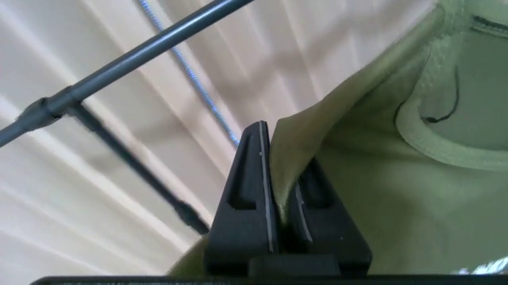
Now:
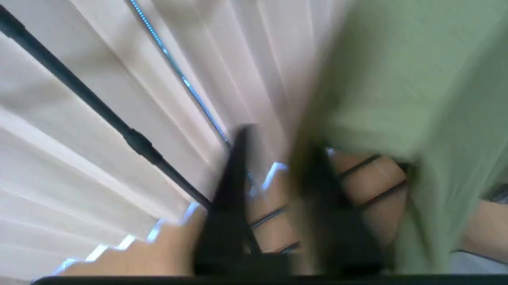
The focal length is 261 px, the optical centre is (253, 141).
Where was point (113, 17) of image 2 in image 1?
[182, 96]
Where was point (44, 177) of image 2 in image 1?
[115, 224]
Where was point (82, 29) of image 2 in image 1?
[157, 106]
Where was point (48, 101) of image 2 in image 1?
[125, 163]
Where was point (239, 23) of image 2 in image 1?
[294, 96]
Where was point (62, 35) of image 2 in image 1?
[142, 111]
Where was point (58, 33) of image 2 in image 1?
[139, 110]
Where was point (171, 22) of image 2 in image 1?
[230, 98]
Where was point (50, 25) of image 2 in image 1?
[134, 104]
